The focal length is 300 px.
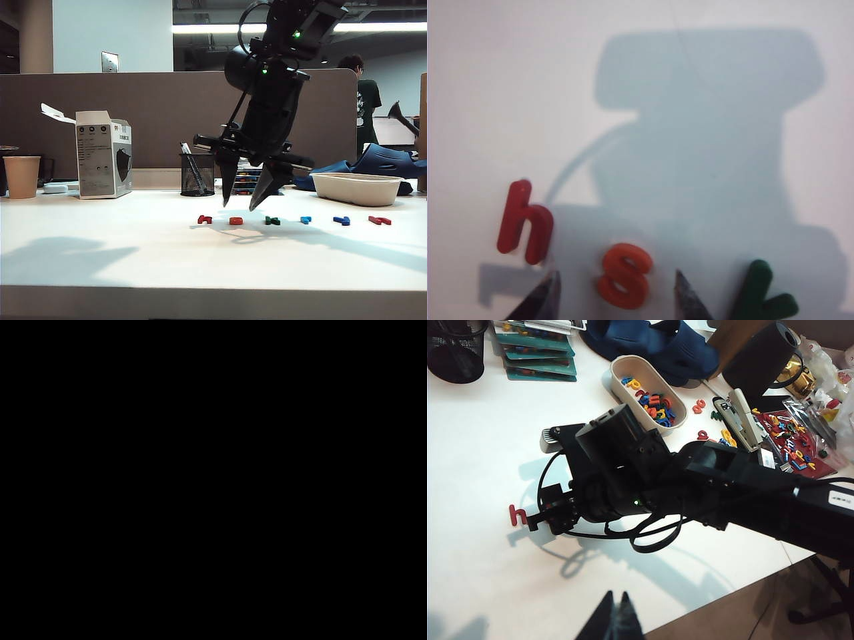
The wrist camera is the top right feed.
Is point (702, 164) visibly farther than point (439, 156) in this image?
No

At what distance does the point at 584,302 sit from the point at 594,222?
0.033 meters

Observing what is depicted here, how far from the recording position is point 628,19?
116 millimetres

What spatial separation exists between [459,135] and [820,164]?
0.144 meters

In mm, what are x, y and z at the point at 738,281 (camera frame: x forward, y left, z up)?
(111, -34, -45)

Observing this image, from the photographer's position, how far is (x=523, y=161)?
0.127 meters

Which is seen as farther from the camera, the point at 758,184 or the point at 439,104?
the point at 439,104

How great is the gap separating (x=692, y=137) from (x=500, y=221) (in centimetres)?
8.9

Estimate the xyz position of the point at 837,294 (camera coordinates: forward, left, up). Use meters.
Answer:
(0.105, -0.067, -0.047)

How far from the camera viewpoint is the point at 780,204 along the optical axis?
0.352 ft

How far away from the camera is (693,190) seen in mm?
113

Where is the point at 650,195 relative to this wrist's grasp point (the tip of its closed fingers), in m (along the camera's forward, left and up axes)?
(0.021, -0.011, 0.023)

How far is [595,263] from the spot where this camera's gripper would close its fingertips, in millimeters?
29

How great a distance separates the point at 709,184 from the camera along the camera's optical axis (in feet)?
0.367

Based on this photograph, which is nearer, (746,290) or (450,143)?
(746,290)

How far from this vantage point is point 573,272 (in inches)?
4.89

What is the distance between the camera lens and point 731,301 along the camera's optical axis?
0.112m

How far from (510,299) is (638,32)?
122mm

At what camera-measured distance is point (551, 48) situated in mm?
122

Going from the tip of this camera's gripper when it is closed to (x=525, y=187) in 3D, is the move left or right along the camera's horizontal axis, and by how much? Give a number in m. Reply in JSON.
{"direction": "left", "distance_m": 0.040}

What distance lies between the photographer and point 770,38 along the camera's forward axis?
10.6cm

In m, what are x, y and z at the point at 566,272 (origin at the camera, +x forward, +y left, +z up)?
(0.125, 0.032, -0.047)

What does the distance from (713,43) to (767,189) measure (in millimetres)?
56

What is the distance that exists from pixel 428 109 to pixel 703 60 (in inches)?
4.73

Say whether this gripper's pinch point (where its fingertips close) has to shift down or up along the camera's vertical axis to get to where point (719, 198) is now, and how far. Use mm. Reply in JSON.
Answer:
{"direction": "up", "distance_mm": 23}
